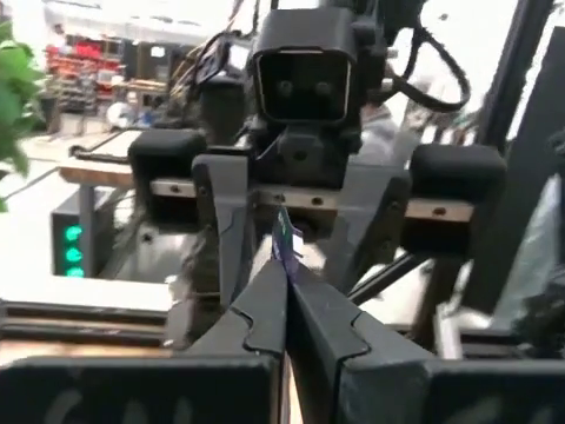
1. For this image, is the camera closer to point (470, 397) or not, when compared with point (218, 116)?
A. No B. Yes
B.
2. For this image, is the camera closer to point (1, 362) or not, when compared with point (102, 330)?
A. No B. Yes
B.
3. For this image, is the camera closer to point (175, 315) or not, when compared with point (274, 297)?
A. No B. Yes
A.
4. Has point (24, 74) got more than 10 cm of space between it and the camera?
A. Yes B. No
A.
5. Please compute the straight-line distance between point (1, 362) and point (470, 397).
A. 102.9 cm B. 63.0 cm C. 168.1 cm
B.
